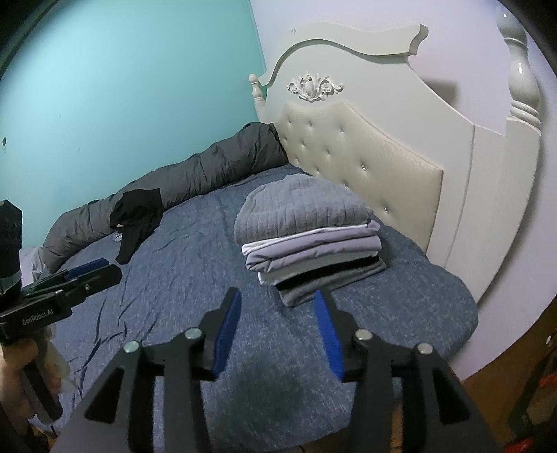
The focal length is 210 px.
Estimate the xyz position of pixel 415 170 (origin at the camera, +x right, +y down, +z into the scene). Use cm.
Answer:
(31.4, -15.6, 39.7)

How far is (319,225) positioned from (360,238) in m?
0.09

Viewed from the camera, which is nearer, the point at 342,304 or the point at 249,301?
the point at 342,304

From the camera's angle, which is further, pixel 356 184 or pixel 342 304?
pixel 356 184

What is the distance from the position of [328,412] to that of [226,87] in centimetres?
153.7

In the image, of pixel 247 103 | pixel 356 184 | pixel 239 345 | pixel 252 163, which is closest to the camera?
pixel 239 345

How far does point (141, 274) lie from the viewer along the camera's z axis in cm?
68.5

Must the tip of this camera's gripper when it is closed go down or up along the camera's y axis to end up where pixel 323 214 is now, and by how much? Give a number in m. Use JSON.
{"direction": "up", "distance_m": 0.079}

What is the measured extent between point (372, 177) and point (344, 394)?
539 mm

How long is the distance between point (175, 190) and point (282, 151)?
0.60 m

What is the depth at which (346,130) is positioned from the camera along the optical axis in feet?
1.83

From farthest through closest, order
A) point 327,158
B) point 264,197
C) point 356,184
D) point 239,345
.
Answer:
point 327,158
point 356,184
point 264,197
point 239,345

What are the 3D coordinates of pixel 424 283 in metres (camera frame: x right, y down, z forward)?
(0.319, 0.098, 0.378)

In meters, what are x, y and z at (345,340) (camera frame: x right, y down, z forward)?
(0.029, 0.044, 0.082)

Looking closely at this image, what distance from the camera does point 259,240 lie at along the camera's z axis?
387 millimetres

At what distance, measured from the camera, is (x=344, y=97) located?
501mm

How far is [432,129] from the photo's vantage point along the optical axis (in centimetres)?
31.1

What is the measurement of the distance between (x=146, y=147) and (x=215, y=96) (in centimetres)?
55.2

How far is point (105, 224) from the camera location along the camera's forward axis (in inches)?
37.79

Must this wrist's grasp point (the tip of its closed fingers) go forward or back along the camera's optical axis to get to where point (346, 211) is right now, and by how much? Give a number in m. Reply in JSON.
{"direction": "forward", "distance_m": 0.245}

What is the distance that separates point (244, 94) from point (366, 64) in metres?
1.01

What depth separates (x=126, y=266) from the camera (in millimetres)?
739

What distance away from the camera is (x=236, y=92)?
43.92 inches

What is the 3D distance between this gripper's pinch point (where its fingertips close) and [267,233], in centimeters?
25.8

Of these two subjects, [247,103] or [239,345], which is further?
[247,103]

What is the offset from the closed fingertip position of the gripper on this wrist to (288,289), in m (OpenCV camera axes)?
(0.021, 0.071, 0.316)

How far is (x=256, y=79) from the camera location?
1.07 m
